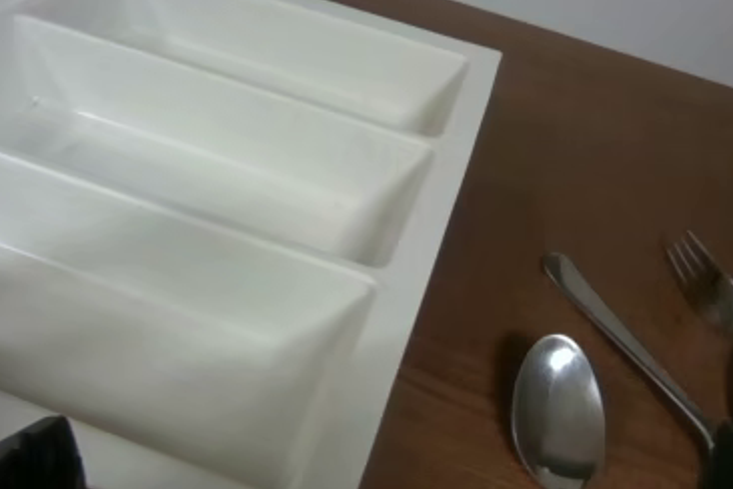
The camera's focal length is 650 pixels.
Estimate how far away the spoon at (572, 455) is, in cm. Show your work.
True span ≈ 3.4 cm
Edge pixels: (517, 455), (603, 455)
Span in pixels = 603 - 517 = 86 px
Distance from the camera = focal length * true span / span in pixels = 650 * 3.4 / 86 = 25.7 cm
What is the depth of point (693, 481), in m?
0.27
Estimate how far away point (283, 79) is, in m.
0.44
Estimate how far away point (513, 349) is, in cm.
30.3
